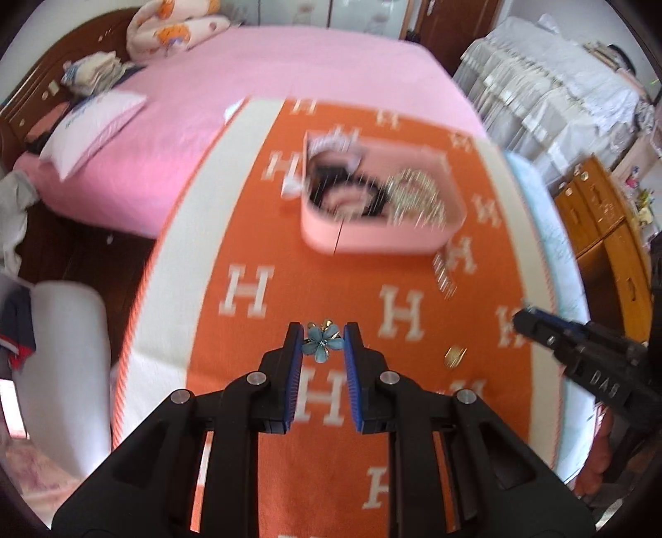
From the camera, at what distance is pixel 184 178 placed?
0.507 metres

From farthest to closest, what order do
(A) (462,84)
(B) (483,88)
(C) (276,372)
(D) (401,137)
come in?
(A) (462,84) > (B) (483,88) > (D) (401,137) > (C) (276,372)

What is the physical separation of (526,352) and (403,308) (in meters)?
0.186

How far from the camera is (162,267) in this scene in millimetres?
239

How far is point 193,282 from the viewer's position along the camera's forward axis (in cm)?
23.6

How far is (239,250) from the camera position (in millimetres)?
258

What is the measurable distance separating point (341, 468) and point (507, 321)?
24.7 cm

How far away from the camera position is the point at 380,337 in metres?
0.230

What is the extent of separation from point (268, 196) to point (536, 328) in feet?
0.995

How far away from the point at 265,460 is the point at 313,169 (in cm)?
32.2

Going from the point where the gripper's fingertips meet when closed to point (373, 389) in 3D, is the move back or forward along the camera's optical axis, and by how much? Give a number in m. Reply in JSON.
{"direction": "back", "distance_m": 0.056}

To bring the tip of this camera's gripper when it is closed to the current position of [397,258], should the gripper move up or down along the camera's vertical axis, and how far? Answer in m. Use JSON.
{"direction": "up", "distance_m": 0.040}

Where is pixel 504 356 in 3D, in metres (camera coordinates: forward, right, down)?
(0.226, 0.209, 0.108)

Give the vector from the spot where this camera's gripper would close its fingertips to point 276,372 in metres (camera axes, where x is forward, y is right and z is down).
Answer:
(-0.048, -0.017, 0.003)

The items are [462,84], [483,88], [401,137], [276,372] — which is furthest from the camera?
[462,84]

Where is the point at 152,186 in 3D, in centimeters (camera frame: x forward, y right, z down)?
(51.7, -43.4, -19.3)

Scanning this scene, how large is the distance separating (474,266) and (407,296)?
0.355 ft

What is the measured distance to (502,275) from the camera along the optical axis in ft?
0.907

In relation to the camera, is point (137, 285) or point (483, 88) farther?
point (483, 88)

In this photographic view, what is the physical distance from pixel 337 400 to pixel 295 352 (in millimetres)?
138

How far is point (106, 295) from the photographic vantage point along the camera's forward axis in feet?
2.740

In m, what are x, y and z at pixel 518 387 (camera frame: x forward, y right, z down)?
(0.207, 0.228, 0.146)

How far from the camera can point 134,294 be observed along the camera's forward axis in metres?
0.856

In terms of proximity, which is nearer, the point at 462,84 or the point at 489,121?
the point at 489,121

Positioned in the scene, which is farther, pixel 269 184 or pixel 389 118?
pixel 389 118

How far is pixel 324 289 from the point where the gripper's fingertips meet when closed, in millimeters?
118

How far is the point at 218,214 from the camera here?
0.277 meters
